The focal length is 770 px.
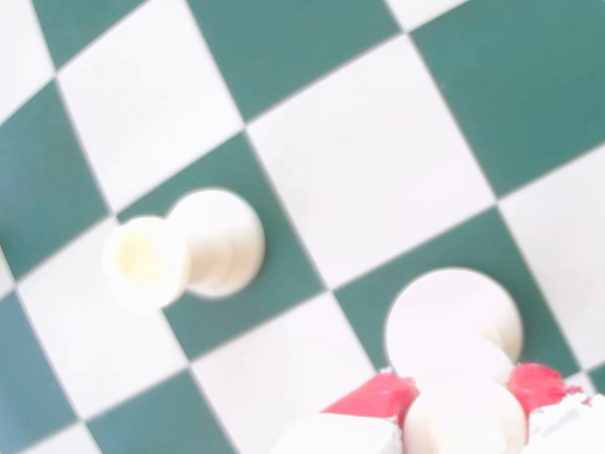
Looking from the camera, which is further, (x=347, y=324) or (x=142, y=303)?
(x=347, y=324)

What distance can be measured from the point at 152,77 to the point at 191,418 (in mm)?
74

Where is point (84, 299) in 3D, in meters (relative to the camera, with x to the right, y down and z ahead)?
(-0.051, 0.016, 0.168)

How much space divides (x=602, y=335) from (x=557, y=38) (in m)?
0.057

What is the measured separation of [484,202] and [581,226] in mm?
19

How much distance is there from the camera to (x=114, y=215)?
6.43 inches

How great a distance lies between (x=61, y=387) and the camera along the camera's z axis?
6.83 inches

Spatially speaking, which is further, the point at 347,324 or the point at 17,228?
the point at 17,228

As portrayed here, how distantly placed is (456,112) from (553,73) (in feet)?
0.064

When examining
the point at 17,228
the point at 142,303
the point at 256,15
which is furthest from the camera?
the point at 17,228

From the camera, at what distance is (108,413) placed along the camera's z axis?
0.170 meters

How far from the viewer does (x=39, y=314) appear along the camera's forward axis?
0.173m

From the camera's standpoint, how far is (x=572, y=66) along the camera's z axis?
0.432 ft

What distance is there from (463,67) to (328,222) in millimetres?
39

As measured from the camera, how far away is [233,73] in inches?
5.97

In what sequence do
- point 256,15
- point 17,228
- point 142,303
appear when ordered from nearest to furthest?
point 142,303 → point 256,15 → point 17,228

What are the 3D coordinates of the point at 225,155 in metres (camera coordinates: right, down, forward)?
(-0.016, -0.014, 0.154)

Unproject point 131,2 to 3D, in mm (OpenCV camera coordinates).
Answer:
(-40, -49, 158)

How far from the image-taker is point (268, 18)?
148 millimetres

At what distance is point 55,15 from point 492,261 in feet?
0.375

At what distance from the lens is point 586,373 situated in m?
0.136

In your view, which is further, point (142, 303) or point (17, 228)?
point (17, 228)

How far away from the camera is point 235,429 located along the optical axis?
0.524 ft
